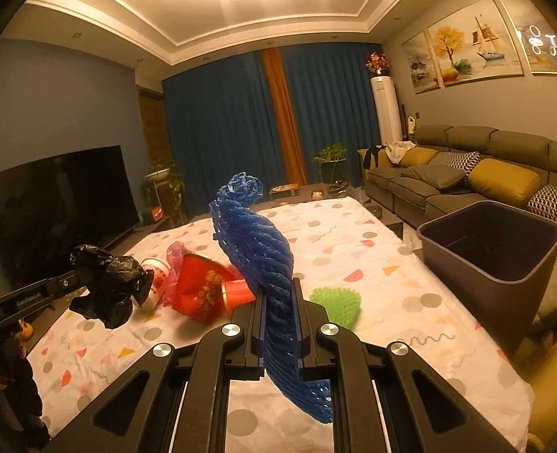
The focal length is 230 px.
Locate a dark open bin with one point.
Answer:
(496, 249)

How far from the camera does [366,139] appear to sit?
3.132 metres

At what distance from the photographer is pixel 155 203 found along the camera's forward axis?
2.289 meters

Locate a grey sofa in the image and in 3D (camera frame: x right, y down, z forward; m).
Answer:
(415,190), at (1.059, -0.281, 1.516)

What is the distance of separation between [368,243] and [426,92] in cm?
293.5

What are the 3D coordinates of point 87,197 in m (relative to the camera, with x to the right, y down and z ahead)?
(-1.483, -0.234, 1.292)

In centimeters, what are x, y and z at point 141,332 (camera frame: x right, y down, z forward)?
(-21.4, 16.4, 28.0)

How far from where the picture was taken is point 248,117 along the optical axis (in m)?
3.046

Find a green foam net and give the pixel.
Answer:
(335,302)

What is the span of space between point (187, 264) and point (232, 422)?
0.214 meters

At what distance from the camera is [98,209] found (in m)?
1.414

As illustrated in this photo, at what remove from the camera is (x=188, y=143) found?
3.148 meters

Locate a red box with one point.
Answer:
(203, 289)

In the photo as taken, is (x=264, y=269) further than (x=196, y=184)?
No

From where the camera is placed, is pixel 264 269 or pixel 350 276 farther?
pixel 350 276

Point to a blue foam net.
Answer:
[258, 249]

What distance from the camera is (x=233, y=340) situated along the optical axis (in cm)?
6.9

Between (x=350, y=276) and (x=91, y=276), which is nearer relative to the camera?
(x=91, y=276)

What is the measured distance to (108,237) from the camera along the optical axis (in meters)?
1.507

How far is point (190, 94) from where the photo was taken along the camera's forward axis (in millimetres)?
2900

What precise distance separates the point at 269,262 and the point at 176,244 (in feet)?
0.993

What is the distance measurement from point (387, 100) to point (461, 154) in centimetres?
164.1

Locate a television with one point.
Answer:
(60, 208)
